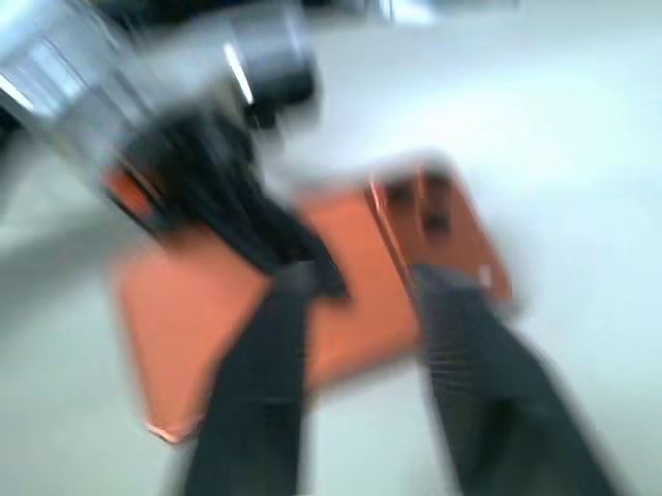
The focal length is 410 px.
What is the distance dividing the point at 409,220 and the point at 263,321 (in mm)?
117

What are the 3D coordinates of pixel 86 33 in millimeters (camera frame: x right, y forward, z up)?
(-96, 162, 86)

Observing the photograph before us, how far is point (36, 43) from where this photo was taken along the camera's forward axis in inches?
6.22

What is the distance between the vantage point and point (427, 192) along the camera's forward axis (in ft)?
0.592

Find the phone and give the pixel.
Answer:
(351, 310)

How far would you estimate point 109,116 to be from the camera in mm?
164

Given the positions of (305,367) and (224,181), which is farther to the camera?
(224,181)

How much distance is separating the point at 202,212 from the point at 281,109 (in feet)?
0.186

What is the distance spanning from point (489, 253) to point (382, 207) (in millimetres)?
50

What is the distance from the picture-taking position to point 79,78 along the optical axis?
0.530 ft

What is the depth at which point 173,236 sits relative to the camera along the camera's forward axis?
0.179 metres

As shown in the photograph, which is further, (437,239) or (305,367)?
(437,239)

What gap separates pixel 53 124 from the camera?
6.42 inches

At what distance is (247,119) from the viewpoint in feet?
0.587

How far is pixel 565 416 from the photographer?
0.194ft

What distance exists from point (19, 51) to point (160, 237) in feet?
0.291

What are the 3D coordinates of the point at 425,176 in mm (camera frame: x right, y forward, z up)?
(44, 182, 32)
